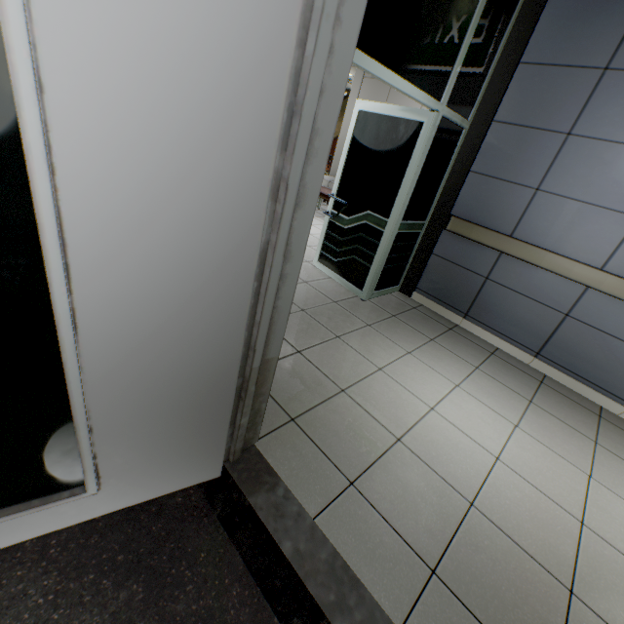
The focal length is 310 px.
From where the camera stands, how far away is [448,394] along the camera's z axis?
2.58 meters

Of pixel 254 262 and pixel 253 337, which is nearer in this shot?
pixel 254 262

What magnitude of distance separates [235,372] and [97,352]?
459 mm

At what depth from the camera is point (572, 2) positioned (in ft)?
8.73

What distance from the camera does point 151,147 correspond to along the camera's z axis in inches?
27.6

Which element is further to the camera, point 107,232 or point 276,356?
point 276,356

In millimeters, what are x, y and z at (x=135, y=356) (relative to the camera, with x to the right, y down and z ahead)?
(-547, 137, 964)

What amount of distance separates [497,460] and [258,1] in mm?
2573

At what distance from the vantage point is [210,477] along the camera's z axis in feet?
4.93

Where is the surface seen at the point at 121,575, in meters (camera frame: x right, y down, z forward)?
(-0.70, 0.97, 1.15)

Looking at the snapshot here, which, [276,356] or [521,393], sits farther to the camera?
[521,393]

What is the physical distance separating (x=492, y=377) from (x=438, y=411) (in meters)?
0.99

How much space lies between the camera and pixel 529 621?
135 cm

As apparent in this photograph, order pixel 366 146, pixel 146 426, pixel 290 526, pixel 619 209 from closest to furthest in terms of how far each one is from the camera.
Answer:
pixel 146 426 → pixel 290 526 → pixel 619 209 → pixel 366 146

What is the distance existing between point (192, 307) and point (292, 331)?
187 centimetres

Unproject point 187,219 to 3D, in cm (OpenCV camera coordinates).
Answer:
(-33, -24, 82)

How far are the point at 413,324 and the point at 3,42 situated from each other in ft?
11.5

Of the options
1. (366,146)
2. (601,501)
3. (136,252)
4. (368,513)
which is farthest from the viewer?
(366,146)

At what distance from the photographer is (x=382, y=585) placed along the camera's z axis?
133 cm

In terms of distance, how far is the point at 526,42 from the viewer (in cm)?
290

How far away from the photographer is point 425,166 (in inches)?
127

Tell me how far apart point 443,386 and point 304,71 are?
98.6 inches

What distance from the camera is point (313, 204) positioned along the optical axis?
3.66 feet
